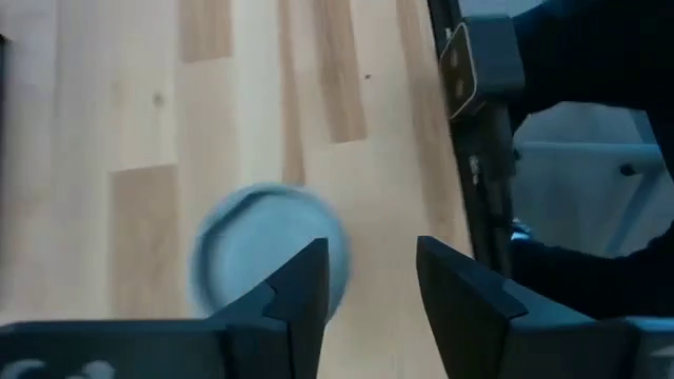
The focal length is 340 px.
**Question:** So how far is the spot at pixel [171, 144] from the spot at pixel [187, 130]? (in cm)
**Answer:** 1.4 centimeters

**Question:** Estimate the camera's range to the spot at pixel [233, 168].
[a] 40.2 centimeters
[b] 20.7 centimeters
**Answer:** [b]

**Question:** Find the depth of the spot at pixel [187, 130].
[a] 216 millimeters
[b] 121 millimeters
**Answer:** [a]

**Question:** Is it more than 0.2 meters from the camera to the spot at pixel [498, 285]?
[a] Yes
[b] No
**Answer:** [b]

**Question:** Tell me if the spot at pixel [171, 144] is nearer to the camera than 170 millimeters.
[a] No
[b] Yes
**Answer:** [a]

